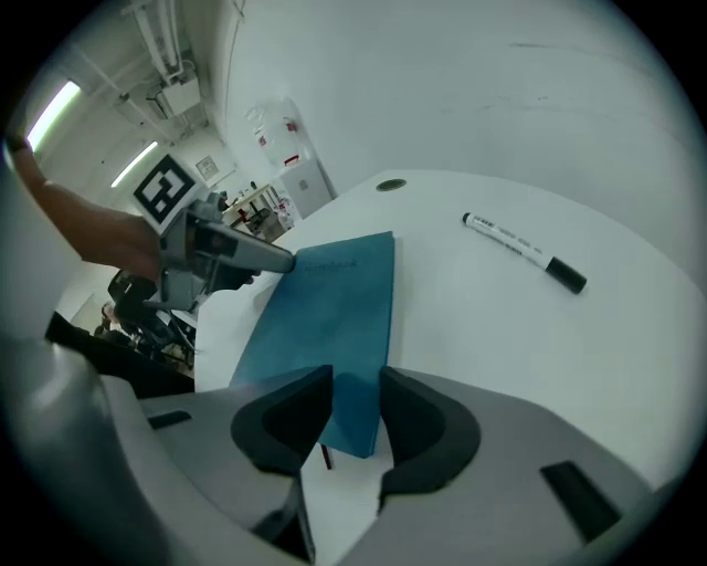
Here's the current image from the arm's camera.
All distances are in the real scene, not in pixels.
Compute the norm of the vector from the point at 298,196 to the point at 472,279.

119 cm

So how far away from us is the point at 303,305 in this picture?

16 cm

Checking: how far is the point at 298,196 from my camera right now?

105 cm

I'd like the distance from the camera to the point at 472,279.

14 cm

